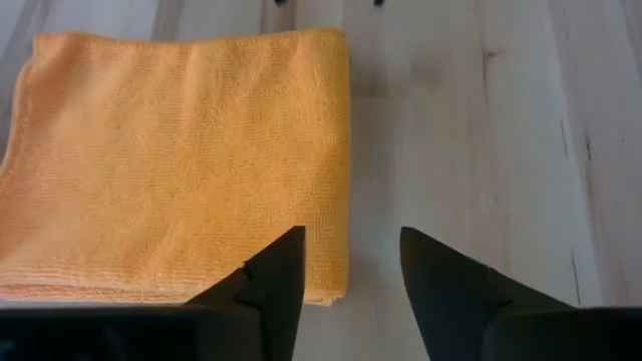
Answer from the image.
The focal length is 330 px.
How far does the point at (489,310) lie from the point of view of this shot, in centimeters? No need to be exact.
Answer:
6 cm
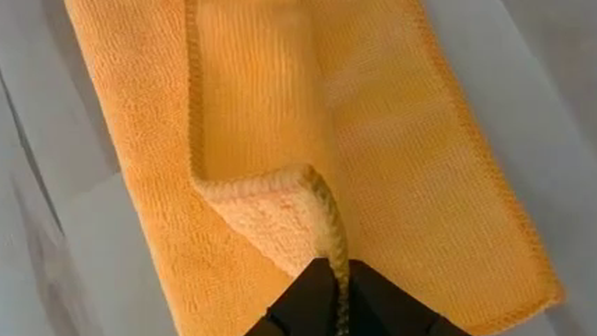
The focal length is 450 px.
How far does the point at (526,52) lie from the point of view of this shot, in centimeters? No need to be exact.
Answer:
19 cm
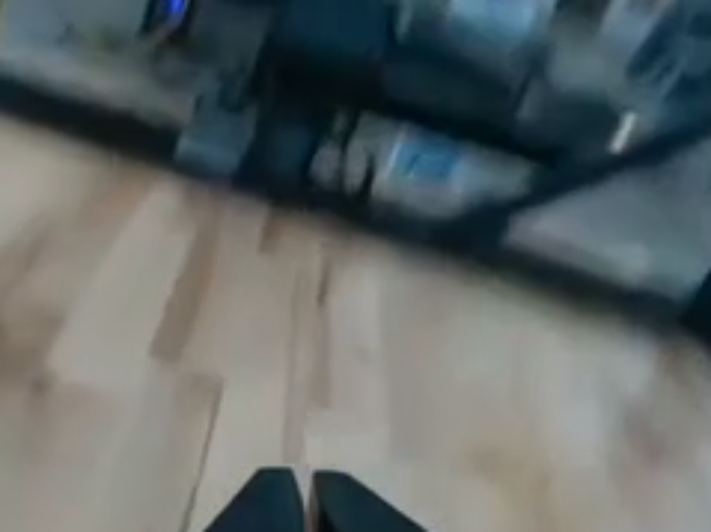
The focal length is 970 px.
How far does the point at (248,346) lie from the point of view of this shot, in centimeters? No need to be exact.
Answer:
45 cm
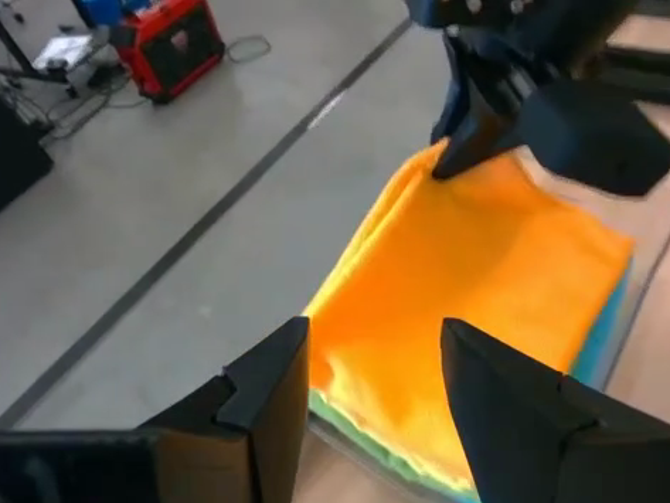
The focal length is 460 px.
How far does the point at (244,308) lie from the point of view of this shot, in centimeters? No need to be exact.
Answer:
147 cm
